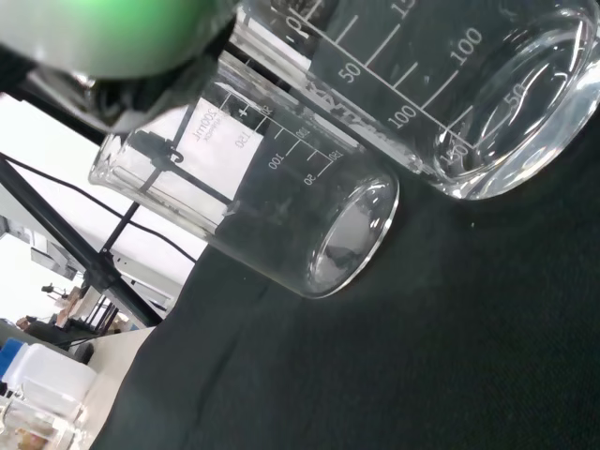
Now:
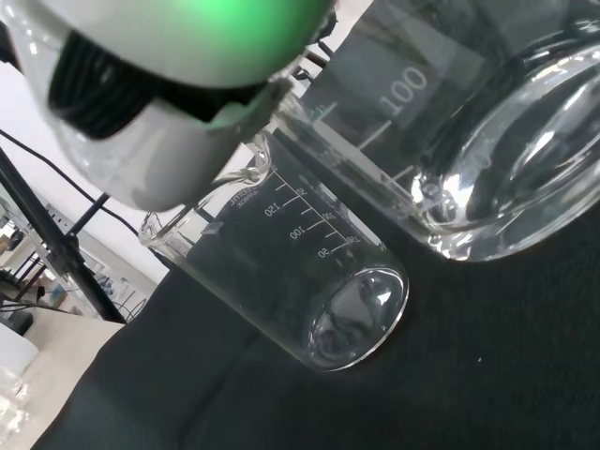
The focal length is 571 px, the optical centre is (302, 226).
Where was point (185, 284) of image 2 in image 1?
[207, 269]
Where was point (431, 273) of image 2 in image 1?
hidden
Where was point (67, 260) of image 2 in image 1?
[103, 275]
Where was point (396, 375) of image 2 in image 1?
[390, 275]
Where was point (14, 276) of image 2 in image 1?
[90, 324]
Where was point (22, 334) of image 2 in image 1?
[86, 363]
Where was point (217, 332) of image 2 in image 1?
[233, 300]
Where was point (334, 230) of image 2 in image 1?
[311, 146]
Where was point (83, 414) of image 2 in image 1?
[124, 414]
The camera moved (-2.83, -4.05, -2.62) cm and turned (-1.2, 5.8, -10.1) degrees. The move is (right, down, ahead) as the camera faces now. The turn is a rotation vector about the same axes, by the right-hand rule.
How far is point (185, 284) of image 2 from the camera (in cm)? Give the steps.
In image 1: (207, 269)
Lens distortion: small
Corrected for the turn = (207, 269) rotated by (1.2, -5.8, 10.1) degrees = (142, 235)
Disparity in y = 235 - 284 = -49 px
Pixels from centre = 235 - 226 = 9 px
Depth = (focal length * move down - pixels from centre * move ahead) / disparity = (571 * (-4.05) - 9 * (-2.62)) / (-49) = (-2312.55 - (-23.58)) / (-49) = -2288.97 / (-49) = 46.7 cm
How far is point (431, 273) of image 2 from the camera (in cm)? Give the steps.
In image 1: hidden, so can't triangulate
Estimated depth ~ 24.0 cm
